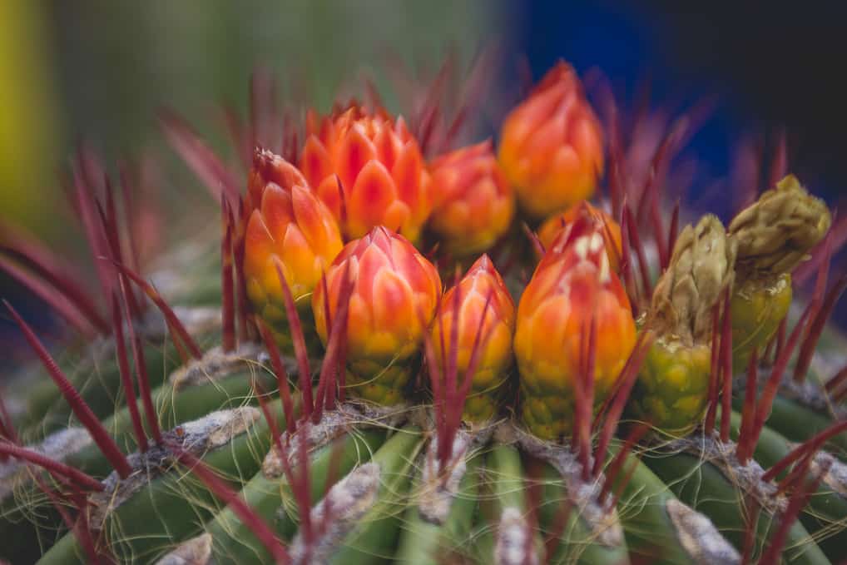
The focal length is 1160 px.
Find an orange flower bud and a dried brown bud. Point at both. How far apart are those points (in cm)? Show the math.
Orange flower bud: at (568, 327), depth ≈ 20.2 cm
Dried brown bud: at (694, 282), depth ≈ 20.3 cm
Difference across the image ≈ 2.3 cm
Depth difference = 20.3 − 20.2 = 0.1 cm
Total distance = √(difference across the image² + depth difference²) = √(2.3² + 0.1²) = 2.3 cm
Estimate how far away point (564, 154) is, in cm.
25.3
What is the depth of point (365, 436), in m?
0.213
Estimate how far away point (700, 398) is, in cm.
21.2
